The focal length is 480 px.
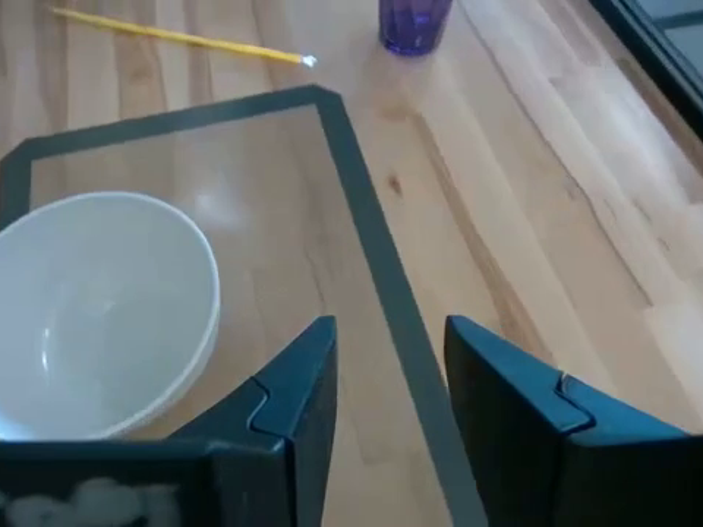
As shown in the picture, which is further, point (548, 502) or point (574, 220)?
point (574, 220)

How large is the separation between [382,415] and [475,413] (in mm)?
228

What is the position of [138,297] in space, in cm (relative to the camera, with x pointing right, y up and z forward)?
(-14.6, -2.4, 32.7)

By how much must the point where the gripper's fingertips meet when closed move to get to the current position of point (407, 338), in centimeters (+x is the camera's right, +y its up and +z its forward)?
(2.7, -3.4, 21.9)

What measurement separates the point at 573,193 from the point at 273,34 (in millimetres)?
324

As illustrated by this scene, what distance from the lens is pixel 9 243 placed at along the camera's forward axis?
0.283m

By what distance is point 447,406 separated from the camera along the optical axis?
1.009 feet

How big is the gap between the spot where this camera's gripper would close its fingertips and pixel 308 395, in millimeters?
44

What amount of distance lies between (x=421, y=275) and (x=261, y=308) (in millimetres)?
118

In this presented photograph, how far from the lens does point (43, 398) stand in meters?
0.279

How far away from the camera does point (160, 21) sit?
18.97 inches

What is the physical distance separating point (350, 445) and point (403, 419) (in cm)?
3.7

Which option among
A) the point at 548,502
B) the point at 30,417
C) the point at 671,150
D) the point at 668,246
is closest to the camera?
the point at 548,502

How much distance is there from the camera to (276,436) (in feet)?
0.190

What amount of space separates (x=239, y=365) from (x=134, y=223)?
114 mm

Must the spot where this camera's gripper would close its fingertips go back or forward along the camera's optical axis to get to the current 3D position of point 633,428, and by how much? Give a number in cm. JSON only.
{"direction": "back", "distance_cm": 4.9}

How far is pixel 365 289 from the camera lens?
34.6cm

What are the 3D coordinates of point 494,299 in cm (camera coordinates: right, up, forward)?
(10.3, -2.6, 34.3)

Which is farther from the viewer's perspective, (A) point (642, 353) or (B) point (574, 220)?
(B) point (574, 220)

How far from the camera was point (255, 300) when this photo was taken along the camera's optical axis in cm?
34.2

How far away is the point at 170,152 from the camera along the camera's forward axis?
0.403m

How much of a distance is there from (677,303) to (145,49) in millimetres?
513

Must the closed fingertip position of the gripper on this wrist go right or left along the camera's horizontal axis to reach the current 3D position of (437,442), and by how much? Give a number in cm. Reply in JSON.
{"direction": "right", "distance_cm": 4.2}

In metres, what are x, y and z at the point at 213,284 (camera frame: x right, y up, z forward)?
(-0.078, -0.012, 0.268)

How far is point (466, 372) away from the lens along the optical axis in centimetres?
9.1

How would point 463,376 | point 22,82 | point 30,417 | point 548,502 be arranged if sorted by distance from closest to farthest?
point 548,502 → point 463,376 → point 30,417 → point 22,82

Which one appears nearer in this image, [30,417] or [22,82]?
[30,417]
